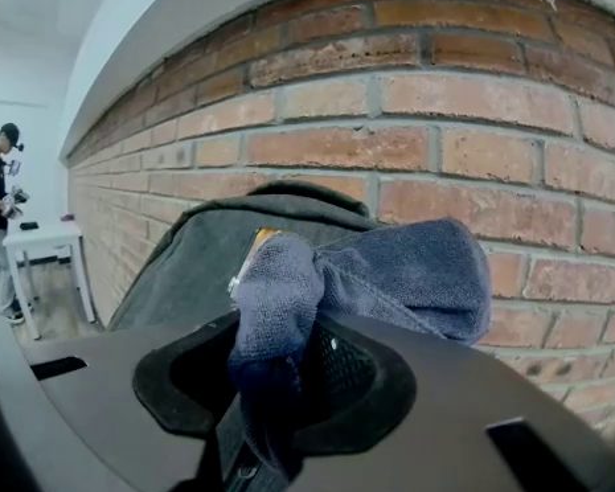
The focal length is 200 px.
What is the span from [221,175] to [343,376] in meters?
0.297

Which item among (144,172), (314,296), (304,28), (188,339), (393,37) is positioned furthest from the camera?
(144,172)

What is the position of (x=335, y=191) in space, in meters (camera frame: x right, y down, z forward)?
(0.029, -0.055, 0.198)

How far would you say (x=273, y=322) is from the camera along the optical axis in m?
0.082

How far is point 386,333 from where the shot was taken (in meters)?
0.079

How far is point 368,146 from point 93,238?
1356mm

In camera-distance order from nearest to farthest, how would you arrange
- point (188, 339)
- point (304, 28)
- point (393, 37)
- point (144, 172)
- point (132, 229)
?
1. point (188, 339)
2. point (393, 37)
3. point (304, 28)
4. point (144, 172)
5. point (132, 229)

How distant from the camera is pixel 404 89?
0.164 metres

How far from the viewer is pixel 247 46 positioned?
0.208 metres

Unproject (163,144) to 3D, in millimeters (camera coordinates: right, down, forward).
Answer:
(-313, -214, 329)

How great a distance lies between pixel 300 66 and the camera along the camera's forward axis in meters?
0.194

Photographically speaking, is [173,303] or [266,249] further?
[173,303]

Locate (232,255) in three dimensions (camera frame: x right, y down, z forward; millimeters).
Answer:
(-69, 11, 177)

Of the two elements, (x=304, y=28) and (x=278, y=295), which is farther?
(x=304, y=28)

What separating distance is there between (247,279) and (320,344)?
4.5 centimetres

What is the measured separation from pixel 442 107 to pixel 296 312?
0.227 m

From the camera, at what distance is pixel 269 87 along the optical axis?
0.710 feet

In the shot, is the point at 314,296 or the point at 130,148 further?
the point at 130,148

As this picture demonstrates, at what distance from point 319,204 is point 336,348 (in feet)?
0.394

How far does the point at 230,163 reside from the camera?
26.7 centimetres

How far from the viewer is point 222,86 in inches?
9.53

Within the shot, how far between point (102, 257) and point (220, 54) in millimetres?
1040

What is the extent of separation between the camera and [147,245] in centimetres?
42.2
